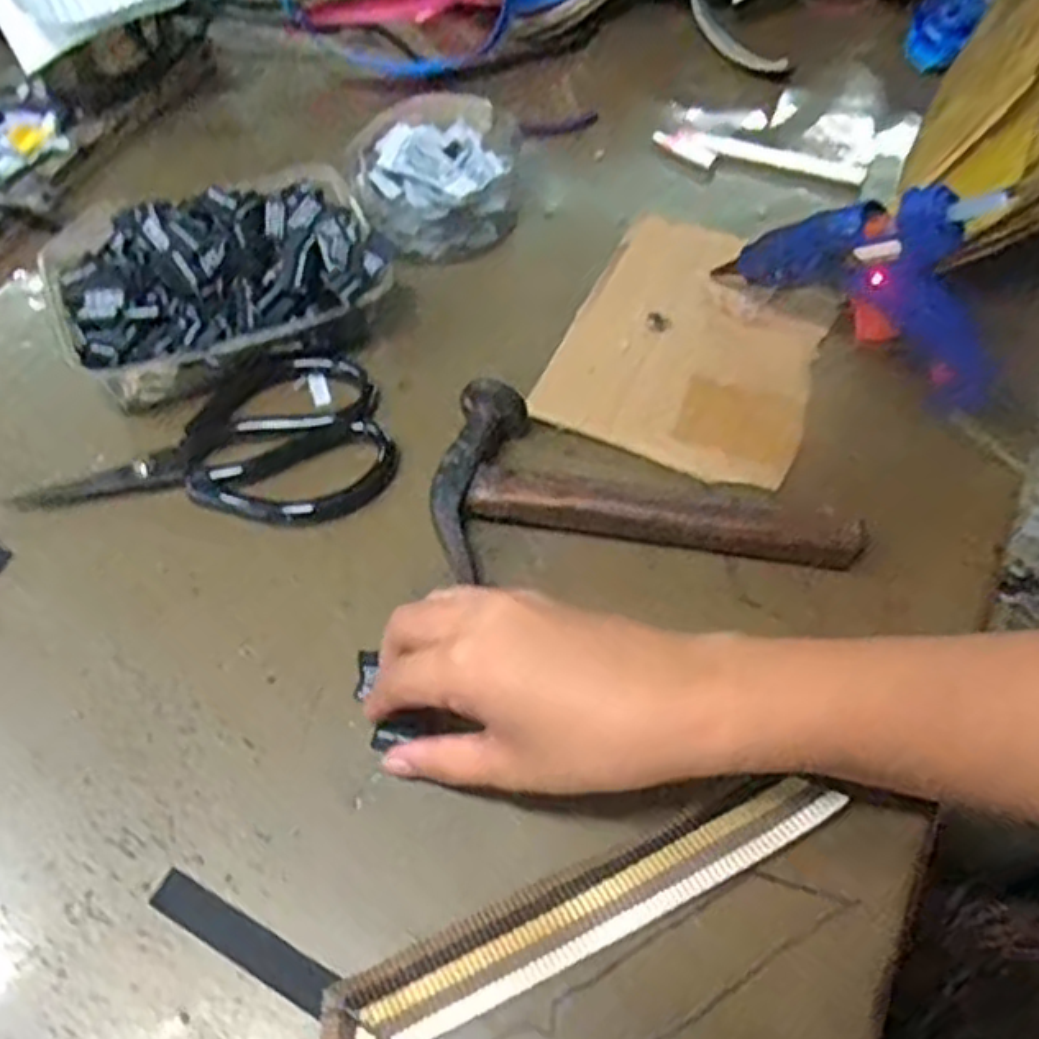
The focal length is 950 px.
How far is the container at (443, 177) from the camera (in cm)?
54.7
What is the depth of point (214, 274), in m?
0.476
